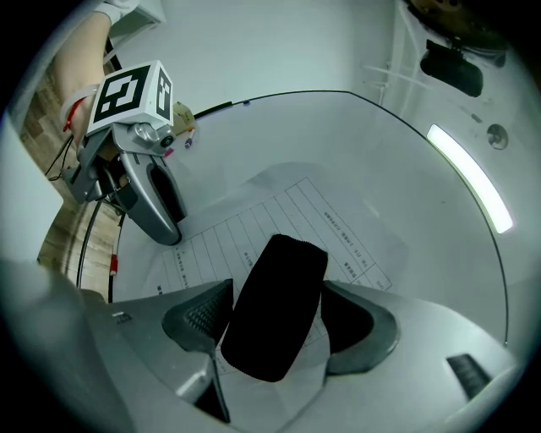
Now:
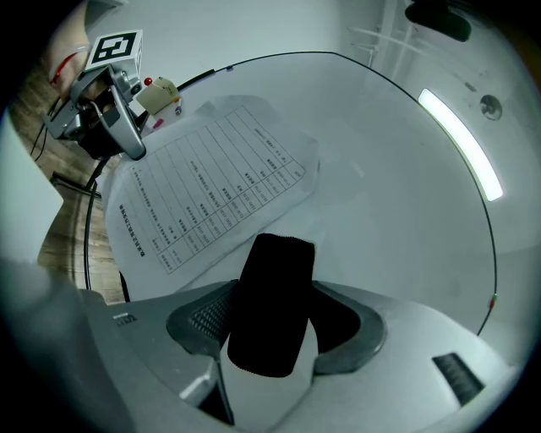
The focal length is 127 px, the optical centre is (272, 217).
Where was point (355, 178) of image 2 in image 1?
[380, 286]
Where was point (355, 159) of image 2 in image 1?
[383, 257]
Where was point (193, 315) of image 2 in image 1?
on the gripper
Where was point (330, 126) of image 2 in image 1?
[358, 203]
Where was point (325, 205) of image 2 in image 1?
hidden
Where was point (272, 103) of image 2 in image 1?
[289, 160]
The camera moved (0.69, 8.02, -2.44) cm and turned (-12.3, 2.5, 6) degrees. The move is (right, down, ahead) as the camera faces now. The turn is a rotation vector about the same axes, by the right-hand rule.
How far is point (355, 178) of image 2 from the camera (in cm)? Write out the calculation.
In image 1: (380, 286)
Lens distortion: too large to triangulate
Depth by eye ≈ 13.2 cm
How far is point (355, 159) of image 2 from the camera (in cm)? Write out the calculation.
In image 1: (383, 257)
Lens distortion: too large to triangulate
Depth by eye ≈ 13.9 cm
